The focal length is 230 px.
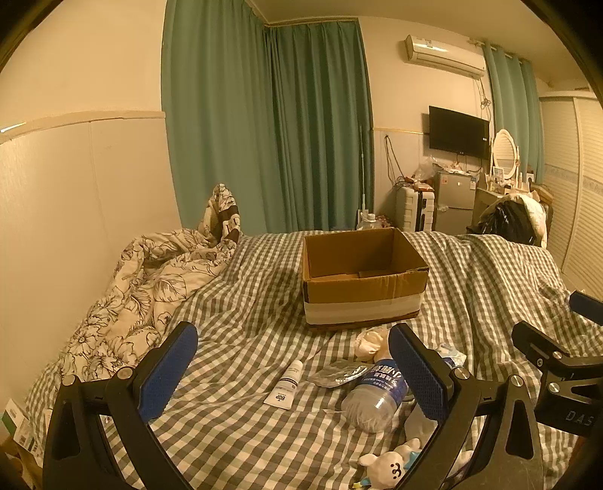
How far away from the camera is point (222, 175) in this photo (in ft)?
3.86

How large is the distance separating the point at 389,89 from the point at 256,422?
2512 millimetres

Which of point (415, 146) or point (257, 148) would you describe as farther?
point (415, 146)

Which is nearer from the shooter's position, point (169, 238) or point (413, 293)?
point (413, 293)

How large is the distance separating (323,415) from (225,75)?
1565mm

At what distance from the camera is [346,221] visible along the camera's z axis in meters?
2.39

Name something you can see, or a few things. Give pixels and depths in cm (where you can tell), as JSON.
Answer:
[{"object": "plastic water bottle", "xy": [377, 395]}, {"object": "small fridge", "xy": [454, 205], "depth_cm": 162.1}, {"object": "foil packet", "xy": [337, 375], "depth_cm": 28.3}, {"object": "flowered quilt", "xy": [139, 297], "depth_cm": 45.0}, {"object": "small white tube", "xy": [288, 384], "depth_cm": 27.9}, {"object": "white toy", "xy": [388, 461]}]

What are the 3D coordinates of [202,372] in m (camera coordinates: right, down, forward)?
(-0.133, 0.167, 0.294)

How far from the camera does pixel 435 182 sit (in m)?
1.67

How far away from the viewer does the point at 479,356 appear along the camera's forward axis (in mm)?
264

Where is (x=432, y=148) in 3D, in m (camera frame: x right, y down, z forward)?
(1.348, -1.068, 1.761)

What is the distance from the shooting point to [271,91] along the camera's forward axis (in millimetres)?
1842

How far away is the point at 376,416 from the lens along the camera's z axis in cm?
20.1

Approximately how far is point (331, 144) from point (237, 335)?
2125mm

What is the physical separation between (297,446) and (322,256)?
0.41 meters

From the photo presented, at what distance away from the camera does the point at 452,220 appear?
5.501ft

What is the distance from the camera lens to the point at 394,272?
1.703 ft

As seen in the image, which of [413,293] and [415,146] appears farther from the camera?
[415,146]
